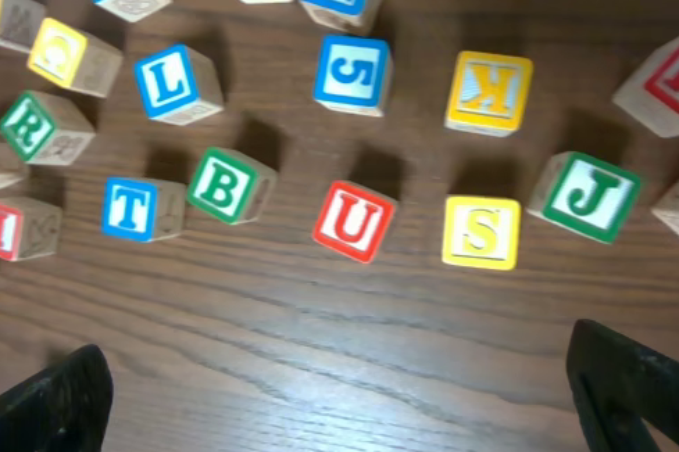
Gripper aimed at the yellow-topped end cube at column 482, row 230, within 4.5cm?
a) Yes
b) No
b) No
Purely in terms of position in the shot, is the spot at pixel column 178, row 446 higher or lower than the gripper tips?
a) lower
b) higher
a) lower
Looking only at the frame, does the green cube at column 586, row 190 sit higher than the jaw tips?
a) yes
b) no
a) yes
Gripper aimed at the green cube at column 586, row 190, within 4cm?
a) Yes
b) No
b) No
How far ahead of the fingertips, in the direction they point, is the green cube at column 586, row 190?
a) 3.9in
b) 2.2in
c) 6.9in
a) 3.9in
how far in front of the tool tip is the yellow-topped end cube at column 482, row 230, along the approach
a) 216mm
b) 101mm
b) 101mm
